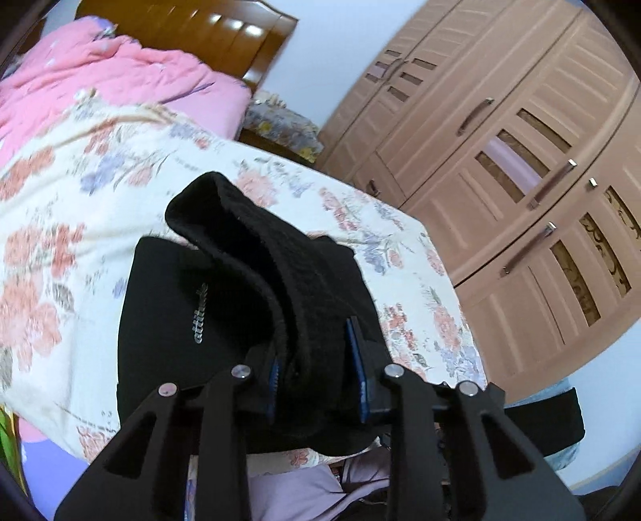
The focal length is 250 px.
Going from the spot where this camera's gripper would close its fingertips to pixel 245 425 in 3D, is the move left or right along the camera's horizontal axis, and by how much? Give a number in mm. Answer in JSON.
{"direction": "left", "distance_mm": 23}

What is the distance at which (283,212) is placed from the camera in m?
0.436

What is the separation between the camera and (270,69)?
1.320 m

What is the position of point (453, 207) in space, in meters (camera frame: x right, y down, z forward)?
(0.452, -0.191, 0.730)

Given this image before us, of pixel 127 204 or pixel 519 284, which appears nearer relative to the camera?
pixel 127 204

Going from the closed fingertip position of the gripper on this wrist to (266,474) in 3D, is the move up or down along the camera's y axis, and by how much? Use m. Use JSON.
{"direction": "down", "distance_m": 0.185}

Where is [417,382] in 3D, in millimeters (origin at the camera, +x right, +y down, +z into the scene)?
(32, 38, 70)

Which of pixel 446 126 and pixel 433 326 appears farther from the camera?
pixel 446 126

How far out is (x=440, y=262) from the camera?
2.396 feet

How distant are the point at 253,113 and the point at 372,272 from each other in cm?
129.4

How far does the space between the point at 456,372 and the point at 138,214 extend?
2.195 ft

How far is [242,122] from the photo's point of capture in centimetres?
106.7

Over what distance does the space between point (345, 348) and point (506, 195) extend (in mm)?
759

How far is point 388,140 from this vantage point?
1.071 meters

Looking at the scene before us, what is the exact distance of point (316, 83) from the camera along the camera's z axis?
1.459m

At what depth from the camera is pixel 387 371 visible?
76 mm

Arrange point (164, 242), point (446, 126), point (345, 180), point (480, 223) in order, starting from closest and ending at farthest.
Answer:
point (164, 242) → point (480, 223) → point (446, 126) → point (345, 180)

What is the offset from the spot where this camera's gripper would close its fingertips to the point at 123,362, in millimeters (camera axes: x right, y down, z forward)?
(-184, 58, 36)

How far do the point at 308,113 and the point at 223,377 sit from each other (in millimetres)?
1996

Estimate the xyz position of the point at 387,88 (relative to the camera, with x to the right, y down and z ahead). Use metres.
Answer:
(0.397, -1.021, 1.130)

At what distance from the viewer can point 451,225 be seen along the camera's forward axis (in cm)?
72.8

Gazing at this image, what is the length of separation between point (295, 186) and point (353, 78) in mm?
1564

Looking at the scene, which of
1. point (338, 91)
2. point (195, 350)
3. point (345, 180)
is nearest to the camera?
point (195, 350)

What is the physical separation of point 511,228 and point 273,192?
2.110ft

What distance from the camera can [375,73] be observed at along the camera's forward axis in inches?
49.40

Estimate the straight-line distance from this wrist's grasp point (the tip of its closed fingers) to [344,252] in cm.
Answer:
26.9

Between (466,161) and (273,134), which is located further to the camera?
(273,134)
